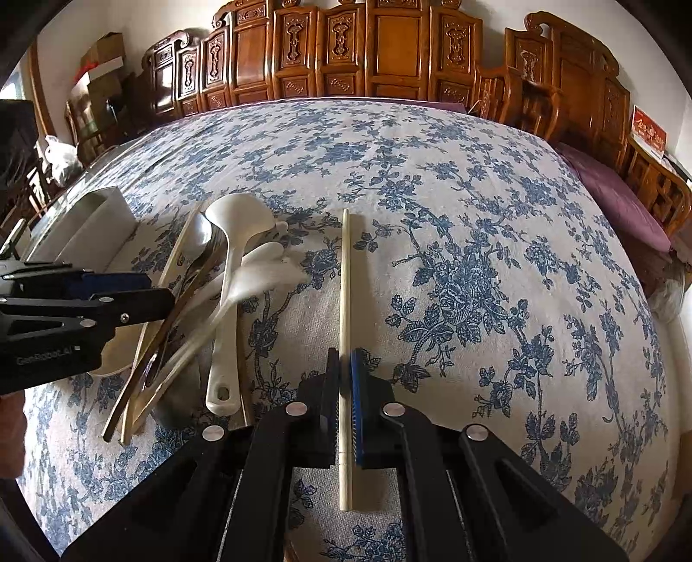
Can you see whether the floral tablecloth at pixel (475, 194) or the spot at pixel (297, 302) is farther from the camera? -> the floral tablecloth at pixel (475, 194)
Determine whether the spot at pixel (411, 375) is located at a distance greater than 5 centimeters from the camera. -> yes
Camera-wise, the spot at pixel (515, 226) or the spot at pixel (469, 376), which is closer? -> the spot at pixel (469, 376)
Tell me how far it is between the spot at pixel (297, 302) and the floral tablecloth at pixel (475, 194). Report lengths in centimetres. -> 19 centimeters
